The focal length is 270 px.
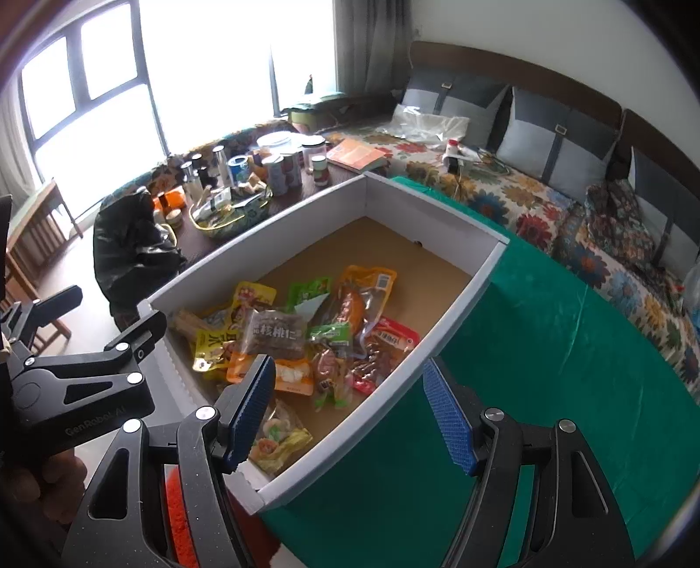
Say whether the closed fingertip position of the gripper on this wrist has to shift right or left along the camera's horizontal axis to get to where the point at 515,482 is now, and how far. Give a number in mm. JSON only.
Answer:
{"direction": "right", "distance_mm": 41}

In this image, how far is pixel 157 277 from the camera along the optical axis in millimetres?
469

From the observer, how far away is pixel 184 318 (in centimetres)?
34.1

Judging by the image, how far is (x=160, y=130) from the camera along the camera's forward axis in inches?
69.58

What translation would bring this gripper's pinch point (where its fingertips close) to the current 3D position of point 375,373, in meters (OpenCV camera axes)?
(0.035, 0.072, 0.207)

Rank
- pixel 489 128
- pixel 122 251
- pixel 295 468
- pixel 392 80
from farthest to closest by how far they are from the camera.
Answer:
pixel 392 80 > pixel 489 128 > pixel 122 251 > pixel 295 468

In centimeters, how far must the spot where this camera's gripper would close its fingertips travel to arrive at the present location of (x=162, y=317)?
11.9

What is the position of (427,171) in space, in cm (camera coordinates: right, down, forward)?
(30.7, -45.3, 92.9)

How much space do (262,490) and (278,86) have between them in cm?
309.4

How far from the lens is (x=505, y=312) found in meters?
0.408

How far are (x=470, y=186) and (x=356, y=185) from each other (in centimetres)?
56.9

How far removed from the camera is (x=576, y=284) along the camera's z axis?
17.35 inches

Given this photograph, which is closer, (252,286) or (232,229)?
(252,286)

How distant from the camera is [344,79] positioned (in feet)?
4.258

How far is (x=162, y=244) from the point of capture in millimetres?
504

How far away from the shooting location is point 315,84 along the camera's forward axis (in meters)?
1.467

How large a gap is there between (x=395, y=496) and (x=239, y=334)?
28.2 centimetres

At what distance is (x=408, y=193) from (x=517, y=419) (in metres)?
0.414

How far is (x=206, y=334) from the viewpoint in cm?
32.7

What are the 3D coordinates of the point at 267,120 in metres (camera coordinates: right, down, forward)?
(-0.394, -0.835, 1.104)

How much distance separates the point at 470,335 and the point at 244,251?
37.6cm

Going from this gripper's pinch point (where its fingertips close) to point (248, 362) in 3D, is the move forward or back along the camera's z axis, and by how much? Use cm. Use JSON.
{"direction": "forward", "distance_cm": 16.7}

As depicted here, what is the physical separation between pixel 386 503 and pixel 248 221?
26.20 inches

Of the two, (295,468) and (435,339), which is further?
(435,339)

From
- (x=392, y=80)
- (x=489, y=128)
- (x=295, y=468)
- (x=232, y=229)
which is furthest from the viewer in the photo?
(x=392, y=80)

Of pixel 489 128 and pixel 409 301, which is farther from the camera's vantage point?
pixel 489 128

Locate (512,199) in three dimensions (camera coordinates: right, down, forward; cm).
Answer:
(59.5, -32.2, 79.7)
